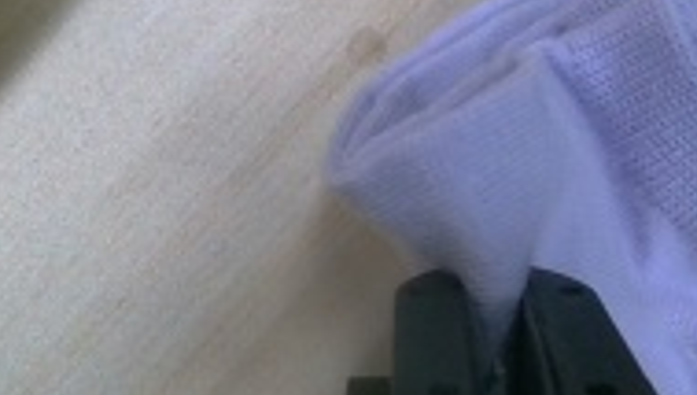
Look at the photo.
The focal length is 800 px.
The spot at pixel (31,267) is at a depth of 12 cm.
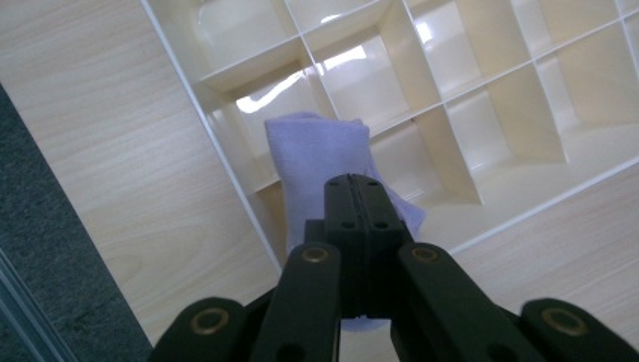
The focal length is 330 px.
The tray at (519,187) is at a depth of 19 cm.
